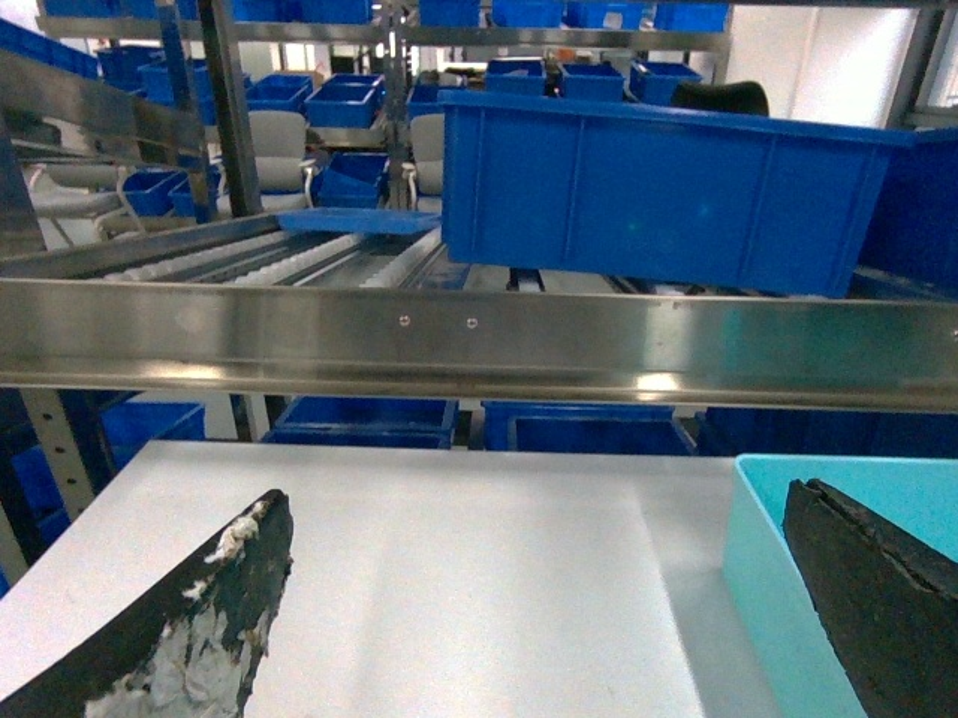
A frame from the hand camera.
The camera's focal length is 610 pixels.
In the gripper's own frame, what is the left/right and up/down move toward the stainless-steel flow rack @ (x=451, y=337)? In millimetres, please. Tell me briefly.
It's 41 millimetres to the left and 158 millimetres down.
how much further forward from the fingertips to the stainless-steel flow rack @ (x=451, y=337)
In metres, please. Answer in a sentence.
Along the tool axis, the stainless-steel flow rack @ (x=451, y=337) sits beyond the tool tip by 0.369 metres.
